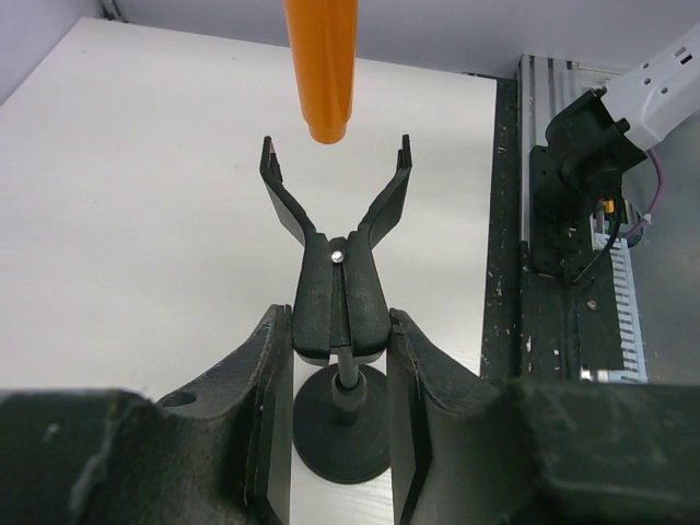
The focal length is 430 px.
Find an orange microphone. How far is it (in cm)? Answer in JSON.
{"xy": [322, 26], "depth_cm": 19.3}
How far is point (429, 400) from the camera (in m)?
0.075
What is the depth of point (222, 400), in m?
0.071
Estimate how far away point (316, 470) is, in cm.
37.8
